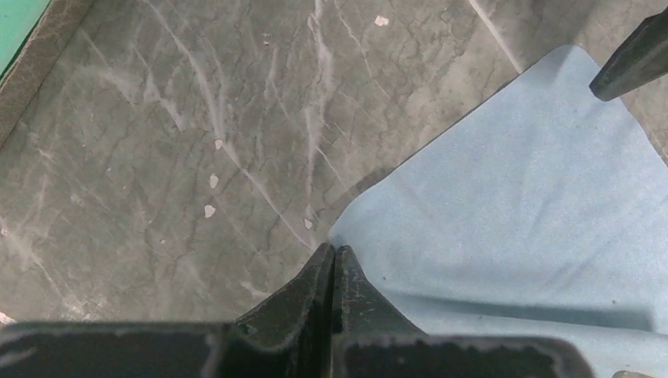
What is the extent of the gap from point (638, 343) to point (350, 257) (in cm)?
12.3

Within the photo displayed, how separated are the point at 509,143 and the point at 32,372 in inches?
6.14

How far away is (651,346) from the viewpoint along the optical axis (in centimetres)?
15.4

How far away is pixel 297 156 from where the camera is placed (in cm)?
15.4

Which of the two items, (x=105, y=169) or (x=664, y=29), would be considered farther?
(x=105, y=169)

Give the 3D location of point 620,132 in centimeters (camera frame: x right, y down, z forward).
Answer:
(11.2, -2.2, 15.8)

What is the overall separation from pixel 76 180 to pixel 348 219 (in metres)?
0.097

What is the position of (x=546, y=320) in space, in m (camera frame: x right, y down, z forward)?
(0.081, 0.050, 0.154)

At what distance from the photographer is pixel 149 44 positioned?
0.501ft

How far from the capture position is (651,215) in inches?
6.23

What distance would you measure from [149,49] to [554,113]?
152 mm

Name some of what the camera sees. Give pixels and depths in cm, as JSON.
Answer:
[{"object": "light-blue cloth", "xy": [546, 219], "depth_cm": 15.6}]

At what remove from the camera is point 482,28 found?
15.7 centimetres

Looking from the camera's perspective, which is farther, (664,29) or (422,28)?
(422,28)

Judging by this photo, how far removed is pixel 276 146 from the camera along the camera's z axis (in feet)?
0.504

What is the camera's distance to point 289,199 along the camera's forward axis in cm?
15.3

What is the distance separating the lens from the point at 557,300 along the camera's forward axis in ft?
0.511
